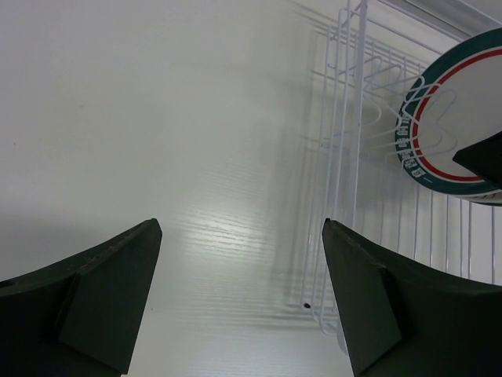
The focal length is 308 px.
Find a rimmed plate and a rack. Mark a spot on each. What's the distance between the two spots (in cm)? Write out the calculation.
Rimmed plate: pixel (463, 103), depth ≈ 34.9 cm
Rack: pixel (357, 157), depth ≈ 41.6 cm
Offset across the image ≈ 11.4 cm
Depth offset = 41.6 - 34.9 = 6.7 cm
Distance = √(offset across the image² + depth offset²) = √(11.4² + 6.7²) = 13.2 cm
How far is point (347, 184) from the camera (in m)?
0.408
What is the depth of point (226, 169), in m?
0.348
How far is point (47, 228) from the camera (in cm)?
27.7
